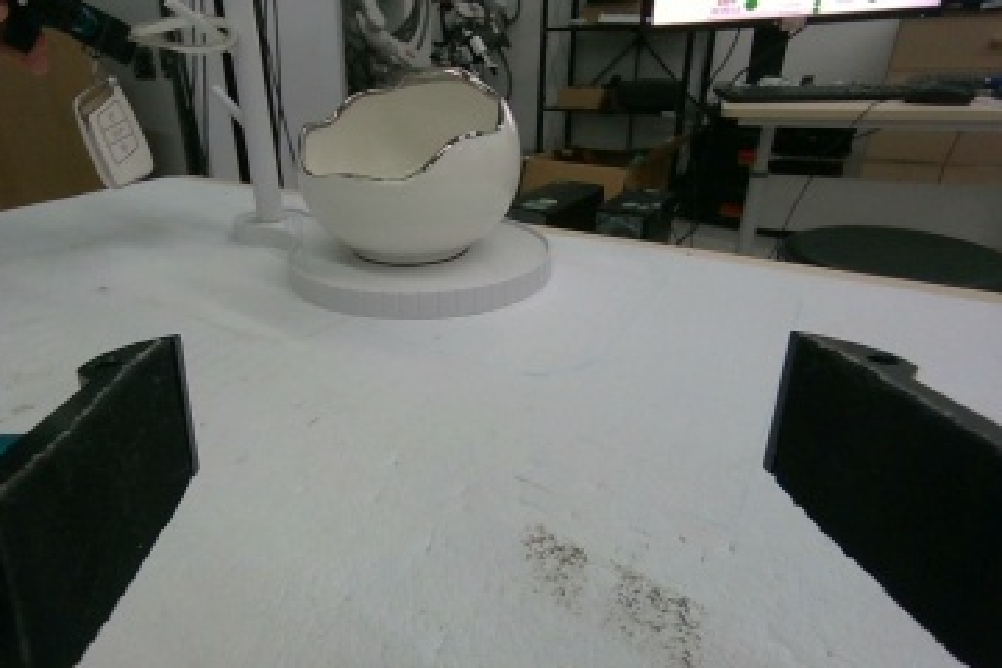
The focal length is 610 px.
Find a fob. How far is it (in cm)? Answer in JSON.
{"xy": [112, 132], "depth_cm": 39.1}
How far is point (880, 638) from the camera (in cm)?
14.5
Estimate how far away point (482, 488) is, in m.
0.20
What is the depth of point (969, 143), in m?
1.42
